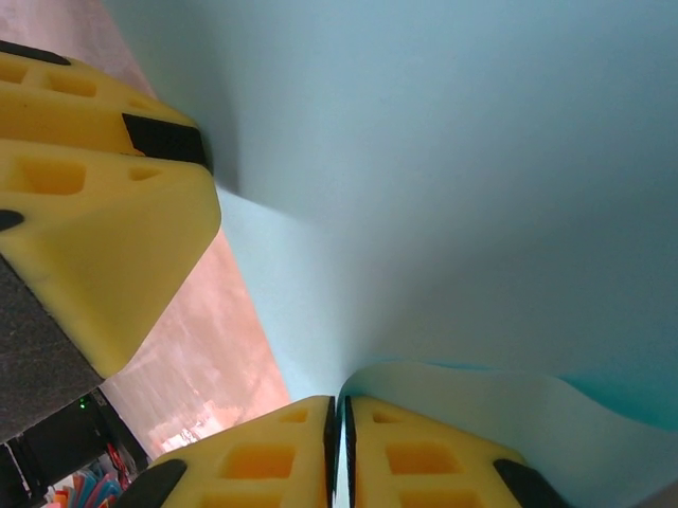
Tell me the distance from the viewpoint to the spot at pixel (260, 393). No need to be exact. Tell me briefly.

Maybe 13 cm.

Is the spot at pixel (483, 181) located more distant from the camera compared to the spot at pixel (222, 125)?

No

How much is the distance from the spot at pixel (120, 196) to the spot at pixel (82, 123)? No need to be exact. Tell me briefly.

roughly 3 cm

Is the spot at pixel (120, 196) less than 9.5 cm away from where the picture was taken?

Yes

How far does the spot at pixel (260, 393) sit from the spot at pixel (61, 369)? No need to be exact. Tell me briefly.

About 7 cm apart.

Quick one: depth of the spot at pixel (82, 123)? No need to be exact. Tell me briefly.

Looks like 8 cm.

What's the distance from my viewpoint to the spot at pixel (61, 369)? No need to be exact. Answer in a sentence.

The camera is 7 cm from the spot at pixel (61, 369).

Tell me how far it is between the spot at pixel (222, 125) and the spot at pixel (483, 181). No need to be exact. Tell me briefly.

6 cm or so.

